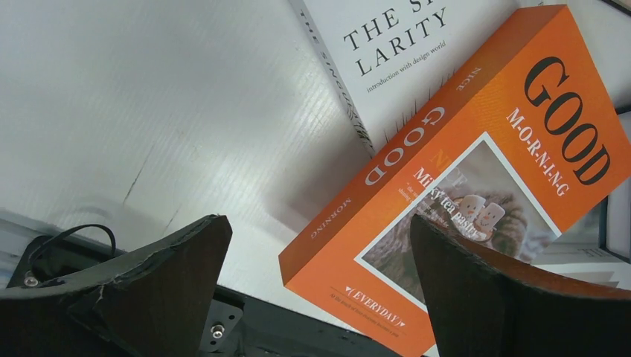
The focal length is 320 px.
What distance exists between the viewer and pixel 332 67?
238 millimetres

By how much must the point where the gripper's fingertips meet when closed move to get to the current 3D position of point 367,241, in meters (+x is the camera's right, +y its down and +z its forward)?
(0.038, 0.026, 0.096)

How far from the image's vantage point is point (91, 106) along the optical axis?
23.7cm

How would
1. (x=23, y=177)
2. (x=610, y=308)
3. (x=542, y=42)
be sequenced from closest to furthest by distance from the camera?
(x=610, y=308) < (x=542, y=42) < (x=23, y=177)

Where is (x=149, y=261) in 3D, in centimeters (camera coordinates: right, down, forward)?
(-4.7, 2.2, 8.9)

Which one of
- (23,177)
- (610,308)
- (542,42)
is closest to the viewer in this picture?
(610,308)

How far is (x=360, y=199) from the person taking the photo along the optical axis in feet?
0.786

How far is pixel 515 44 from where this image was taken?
21.8cm

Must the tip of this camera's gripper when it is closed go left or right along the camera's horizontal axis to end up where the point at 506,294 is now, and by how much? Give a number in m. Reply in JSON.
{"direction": "right", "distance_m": 0.043}

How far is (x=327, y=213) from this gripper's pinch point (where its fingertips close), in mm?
114

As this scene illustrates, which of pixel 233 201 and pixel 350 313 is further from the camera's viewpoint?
pixel 233 201

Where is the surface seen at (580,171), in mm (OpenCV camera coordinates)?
(216, -10, 265)

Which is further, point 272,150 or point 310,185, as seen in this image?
point 310,185

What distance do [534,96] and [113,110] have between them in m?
0.309

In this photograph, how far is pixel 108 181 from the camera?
10.26 inches

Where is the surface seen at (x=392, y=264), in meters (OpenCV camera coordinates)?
(0.059, 0.066, 0.260)

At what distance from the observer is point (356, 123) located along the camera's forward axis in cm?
27.5

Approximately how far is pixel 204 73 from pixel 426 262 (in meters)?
0.211

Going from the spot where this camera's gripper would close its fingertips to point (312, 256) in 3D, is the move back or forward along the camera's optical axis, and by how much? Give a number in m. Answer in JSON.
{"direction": "forward", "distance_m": 0.093}

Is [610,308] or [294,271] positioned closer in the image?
[610,308]

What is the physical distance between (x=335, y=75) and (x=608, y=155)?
23.7 centimetres

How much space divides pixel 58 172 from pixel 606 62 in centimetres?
52.2

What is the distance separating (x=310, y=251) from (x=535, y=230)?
0.199 metres

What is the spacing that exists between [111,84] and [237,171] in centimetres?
11.3

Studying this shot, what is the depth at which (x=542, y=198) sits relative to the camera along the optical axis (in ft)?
0.876

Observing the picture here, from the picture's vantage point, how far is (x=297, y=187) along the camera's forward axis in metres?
0.303

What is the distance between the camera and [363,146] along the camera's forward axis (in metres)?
0.302
